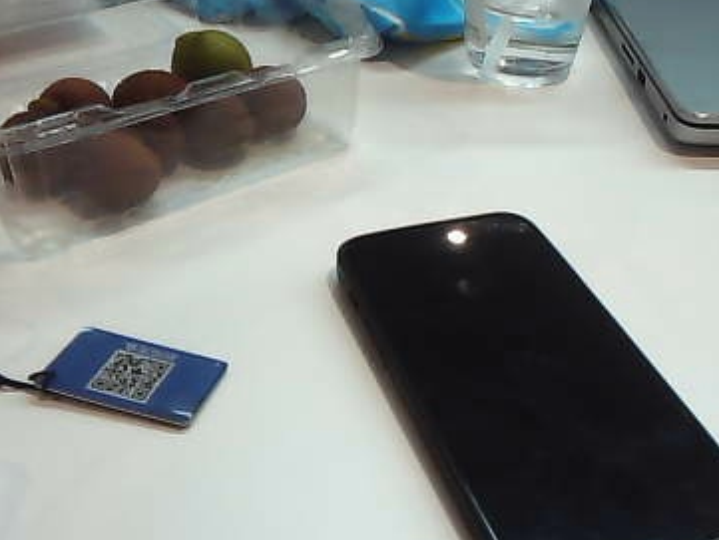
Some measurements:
[request] Please compare the spot at pixel (417, 60) and the spot at pixel (622, 375) and say which is nearer to the camera. Answer in a sentence.
[reply] Looking at the spot at pixel (417, 60) and the spot at pixel (622, 375), what sits nearer the lens is the spot at pixel (622, 375).
[request] Please compare the spot at pixel (349, 313) and the black phone at (542, 405) and say which is nearer to the camera. Answer in a sentence.
[reply] Looking at the spot at pixel (349, 313) and the black phone at (542, 405), what sits nearer the lens is the black phone at (542, 405).
[request] Please compare the spot at pixel (271, 317) and the spot at pixel (680, 126) and say which is nearer to the camera. Answer in a sentence.
[reply] Looking at the spot at pixel (271, 317) and the spot at pixel (680, 126), what sits nearer the lens is the spot at pixel (271, 317).
[request] what's the real distance the spot at pixel (622, 375) to the spot at pixel (395, 397)
Roughly is fine. Answer in a sentence.
[reply] The real-world distance between the spot at pixel (622, 375) and the spot at pixel (395, 397) is approximately 3 inches.
